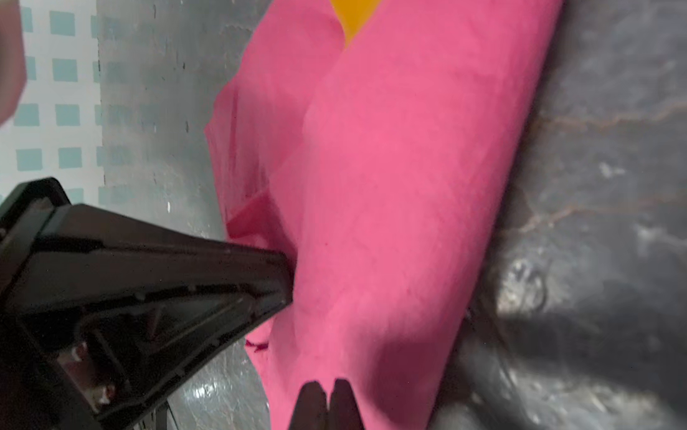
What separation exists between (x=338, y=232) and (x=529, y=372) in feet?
0.164

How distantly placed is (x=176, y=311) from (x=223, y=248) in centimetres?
3.4

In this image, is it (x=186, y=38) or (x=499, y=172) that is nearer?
(x=499, y=172)

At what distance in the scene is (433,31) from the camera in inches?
3.03

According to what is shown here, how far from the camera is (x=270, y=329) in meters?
0.167

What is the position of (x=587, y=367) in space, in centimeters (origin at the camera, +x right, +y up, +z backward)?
(4.2, -2.4, -7.7)

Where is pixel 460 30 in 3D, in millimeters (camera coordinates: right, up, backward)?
(21, 31, -74)

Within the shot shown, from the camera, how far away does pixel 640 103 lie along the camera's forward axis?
0.211 ft

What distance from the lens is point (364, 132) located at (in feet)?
0.311

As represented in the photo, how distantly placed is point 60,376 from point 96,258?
3.4 cm

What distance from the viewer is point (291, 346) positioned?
146 millimetres

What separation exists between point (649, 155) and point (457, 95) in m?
0.031

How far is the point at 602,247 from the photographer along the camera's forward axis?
0.237 ft

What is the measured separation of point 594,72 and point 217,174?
0.163 meters

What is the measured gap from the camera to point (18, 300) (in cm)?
11.3

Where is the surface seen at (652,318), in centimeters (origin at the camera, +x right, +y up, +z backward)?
(4.8, -1.5, -6.8)

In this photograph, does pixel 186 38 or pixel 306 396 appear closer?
pixel 306 396

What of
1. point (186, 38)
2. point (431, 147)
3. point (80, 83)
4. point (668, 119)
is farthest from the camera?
point (80, 83)

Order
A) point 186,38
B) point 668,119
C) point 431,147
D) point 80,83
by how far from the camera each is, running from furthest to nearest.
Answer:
point 80,83, point 186,38, point 431,147, point 668,119

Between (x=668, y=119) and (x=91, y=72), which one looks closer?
(x=668, y=119)

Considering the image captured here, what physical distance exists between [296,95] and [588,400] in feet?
0.340

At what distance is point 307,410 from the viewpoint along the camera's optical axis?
85 millimetres

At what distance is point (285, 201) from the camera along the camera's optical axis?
0.475 feet
